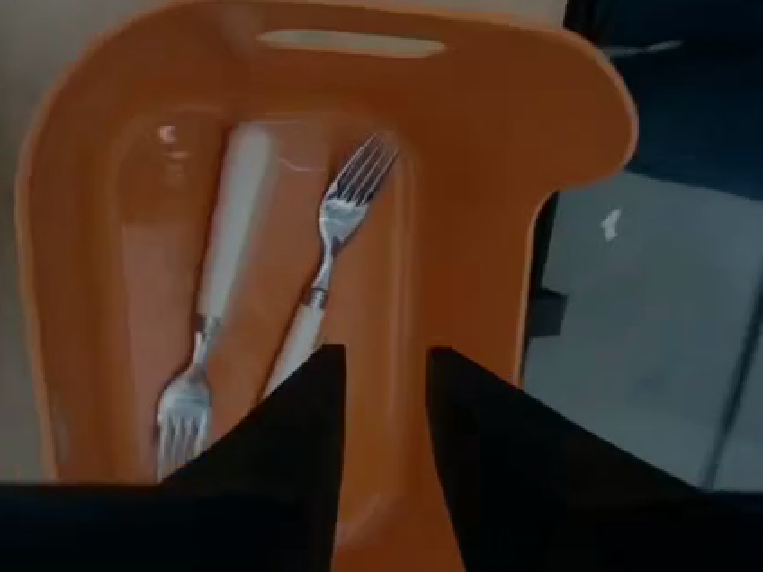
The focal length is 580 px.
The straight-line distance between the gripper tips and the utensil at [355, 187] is 18.9 cm.
